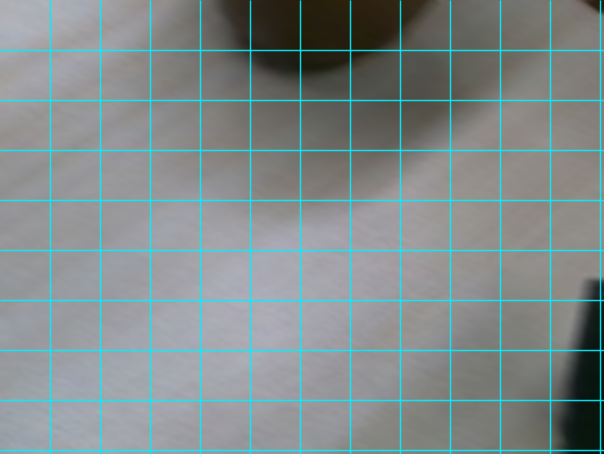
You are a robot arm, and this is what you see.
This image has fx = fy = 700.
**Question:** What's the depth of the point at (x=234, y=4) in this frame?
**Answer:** 11.9 centimetres.

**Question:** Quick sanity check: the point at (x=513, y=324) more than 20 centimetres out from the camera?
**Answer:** No.

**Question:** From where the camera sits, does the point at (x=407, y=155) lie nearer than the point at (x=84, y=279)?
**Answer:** No.

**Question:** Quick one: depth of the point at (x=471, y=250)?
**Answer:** 12.3 centimetres.

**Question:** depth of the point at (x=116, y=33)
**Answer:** 13.2 centimetres.

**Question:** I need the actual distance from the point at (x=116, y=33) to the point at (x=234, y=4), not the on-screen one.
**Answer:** 2.8 centimetres.

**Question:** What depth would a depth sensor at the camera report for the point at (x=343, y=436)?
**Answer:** 10.4 centimetres.

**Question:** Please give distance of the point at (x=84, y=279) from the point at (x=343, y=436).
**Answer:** 4.7 centimetres.

